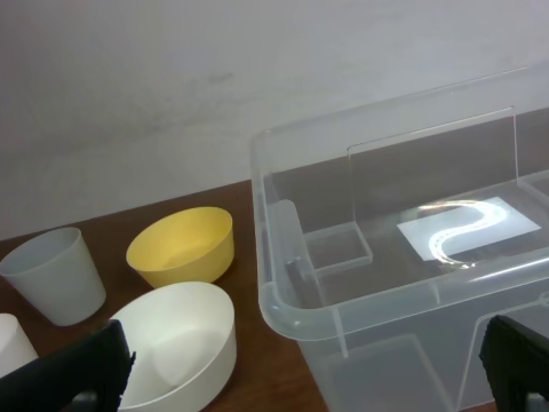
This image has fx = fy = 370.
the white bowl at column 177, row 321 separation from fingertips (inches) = 11.1
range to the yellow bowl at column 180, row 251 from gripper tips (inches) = 15.1
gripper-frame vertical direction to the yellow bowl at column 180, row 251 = down
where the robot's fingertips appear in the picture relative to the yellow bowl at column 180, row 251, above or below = below
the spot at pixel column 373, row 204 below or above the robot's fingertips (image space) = above
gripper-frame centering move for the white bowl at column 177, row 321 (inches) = 4.8 to the left, 6.7 down
